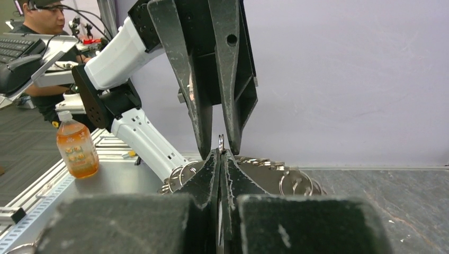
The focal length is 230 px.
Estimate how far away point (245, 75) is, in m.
0.199
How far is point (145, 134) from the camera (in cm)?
44.8
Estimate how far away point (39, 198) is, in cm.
62.9
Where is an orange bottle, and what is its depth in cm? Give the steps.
Location: (73, 139)
Endpoints: (63, 111), (87, 176)
Span in the image = sqrt((87 - 63)^2 + (176 - 111)^2) = 69 px
Actual span: about 20.5 cm
Distance from the camera = focal length * actual span / span in the image = 230 * 20.5 / 69 = 68.3 cm
